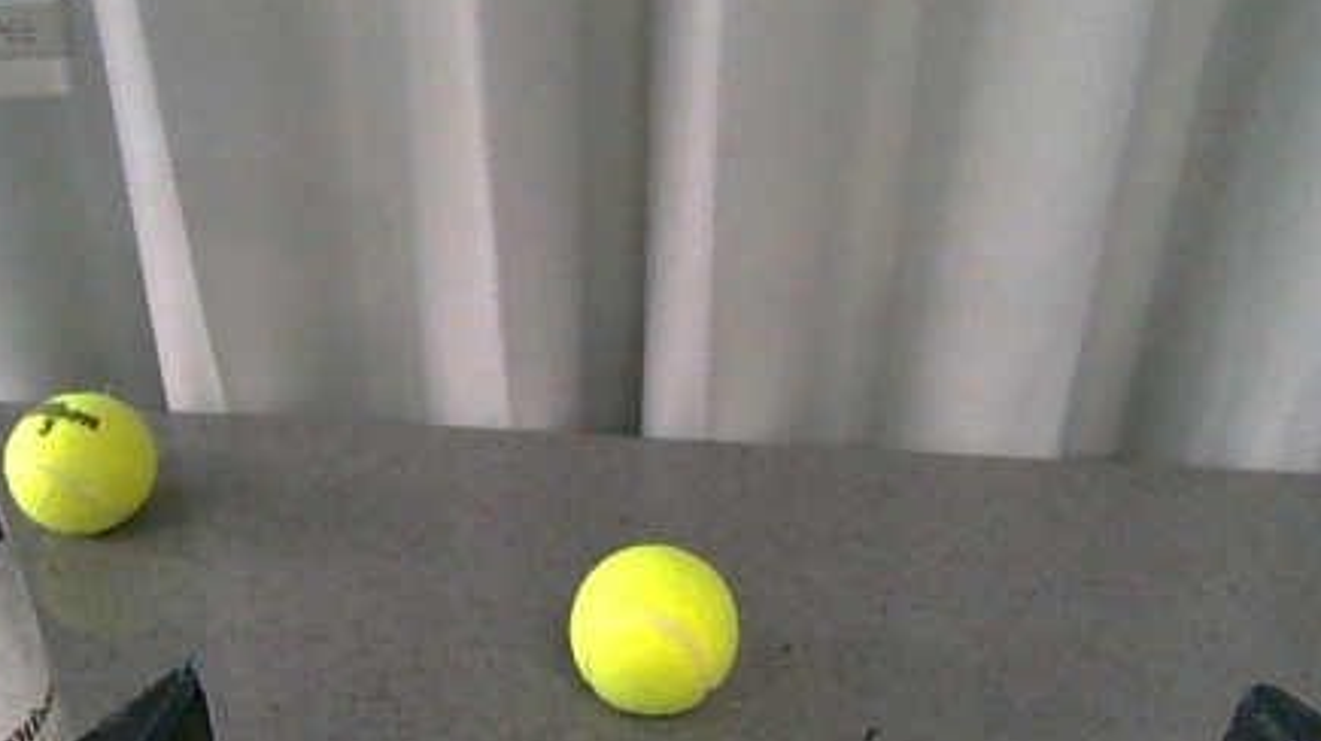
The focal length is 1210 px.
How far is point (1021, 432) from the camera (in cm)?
67.5
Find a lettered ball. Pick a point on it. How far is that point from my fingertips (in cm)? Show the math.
Where the fingertips would meet: at (691, 711), depth ~ 10.0 cm
Lettered ball: at (80, 463), depth ~ 56.9 cm
Forward = object depth - fingertip depth = 56.9 - 10.0 = 46.9 cm
Right of the fingertips ~ -25.1 cm
Down from the fingertips ~ -1.2 cm
Distance = sqrt(forward**2 + right**2 + down**2) = sqrt(46.9**2 + (-25.1)**2 + (-1.2)**2) = 53.2 cm
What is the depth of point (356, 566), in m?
0.586
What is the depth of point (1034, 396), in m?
0.660
